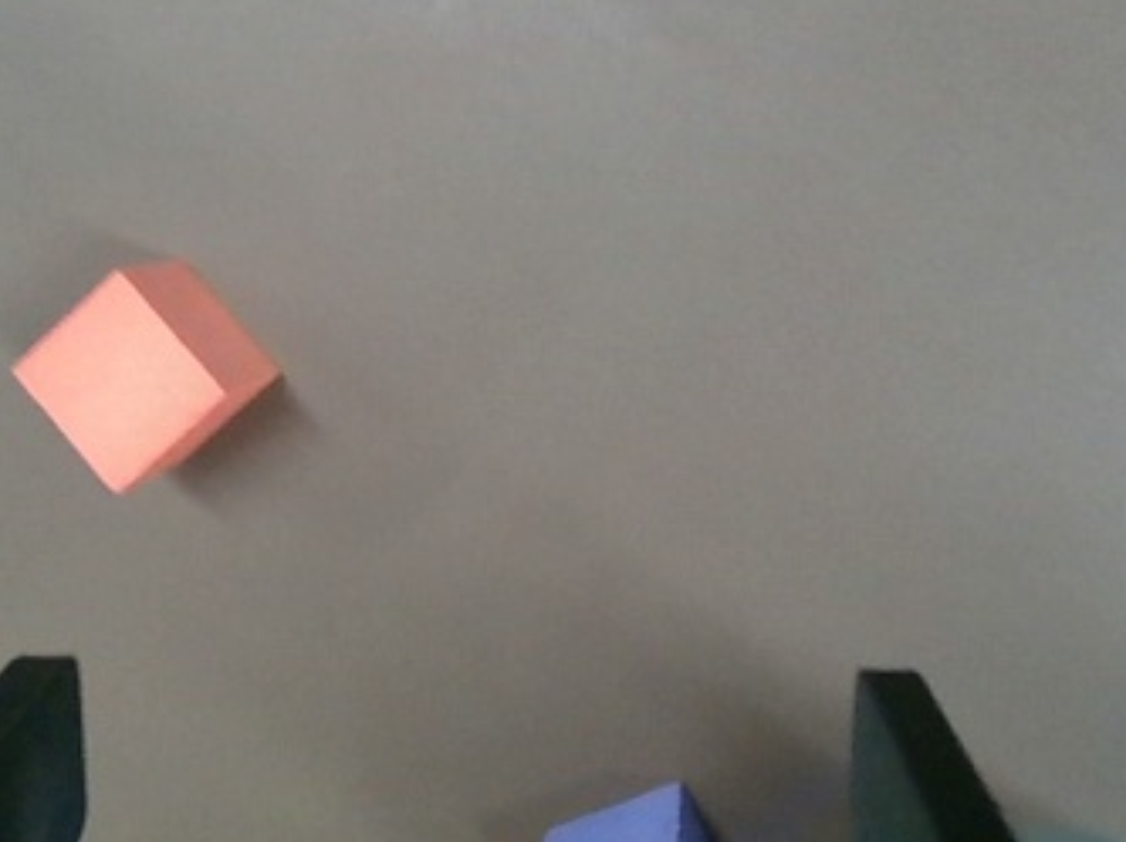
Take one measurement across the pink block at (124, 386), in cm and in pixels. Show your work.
True size ≈ 7.7 cm
Edges: (67, 436), (221, 303)
Size in pixels = √((221 - 67)² + (436 - 303)²) = 203 px
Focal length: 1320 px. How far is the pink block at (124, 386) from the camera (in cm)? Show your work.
Distance = focal length · true size / size in pixels = 1320 · 7.7 / 203 = 50.1 cm
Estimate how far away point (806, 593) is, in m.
0.51
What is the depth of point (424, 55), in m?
0.52
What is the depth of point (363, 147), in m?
0.53
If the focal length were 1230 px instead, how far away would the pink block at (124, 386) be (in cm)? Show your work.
Distance = focal length · true size / size in pixels = 1230 · 7.7 / 203 = 46.7 cm
